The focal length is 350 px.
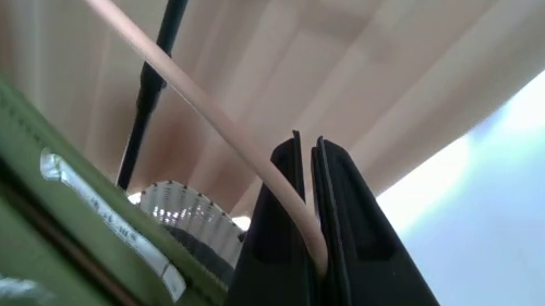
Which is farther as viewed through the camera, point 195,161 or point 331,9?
point 195,161

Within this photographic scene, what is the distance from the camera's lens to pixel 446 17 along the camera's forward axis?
67.7cm

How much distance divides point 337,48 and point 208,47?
0.834 feet

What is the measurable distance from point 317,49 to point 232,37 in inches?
6.68

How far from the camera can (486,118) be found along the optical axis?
80.7 cm

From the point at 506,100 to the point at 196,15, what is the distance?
2.232ft

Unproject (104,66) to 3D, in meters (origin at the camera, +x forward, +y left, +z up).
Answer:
(0.713, 0.333, 0.170)

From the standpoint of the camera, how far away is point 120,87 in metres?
0.757

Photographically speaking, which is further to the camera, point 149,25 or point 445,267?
point 445,267

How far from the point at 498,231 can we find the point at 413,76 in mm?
384

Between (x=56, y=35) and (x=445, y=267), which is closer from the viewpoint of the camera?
(x=56, y=35)

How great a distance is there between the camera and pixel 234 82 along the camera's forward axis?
0.770 m

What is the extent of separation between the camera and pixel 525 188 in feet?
2.346

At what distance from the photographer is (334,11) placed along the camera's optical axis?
65.1 centimetres

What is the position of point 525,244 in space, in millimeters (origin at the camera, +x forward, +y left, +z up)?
(699, -517, -187)

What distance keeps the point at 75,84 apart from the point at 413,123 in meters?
0.772

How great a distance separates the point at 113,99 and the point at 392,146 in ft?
2.284

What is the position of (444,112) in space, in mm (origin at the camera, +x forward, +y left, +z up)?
(842, -410, 96)

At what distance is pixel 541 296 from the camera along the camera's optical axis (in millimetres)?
664

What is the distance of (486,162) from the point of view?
791 mm

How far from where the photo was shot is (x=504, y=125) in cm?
76.7
